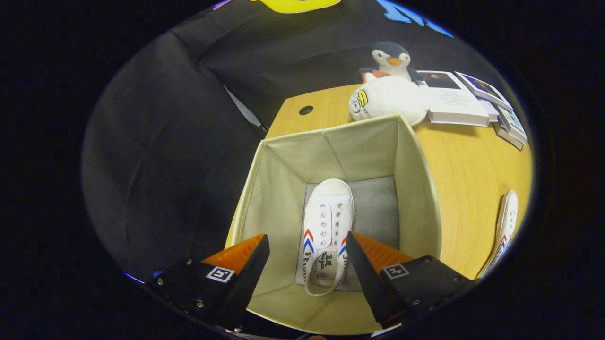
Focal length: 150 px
(1) Give me the range from the camera to the open storage box at column 416, row 189. Tell me briefly.
Solution: It's 13.6 cm away.
(2) I want to know how far the surface at column 183, row 203 is from the camera. Tell me briefly.
Solution: It's about 55.1 cm away.
(3) Distance from camera to the surface at column 433, row 184: does it exceed 20 cm? Return a boolean.
Solution: False
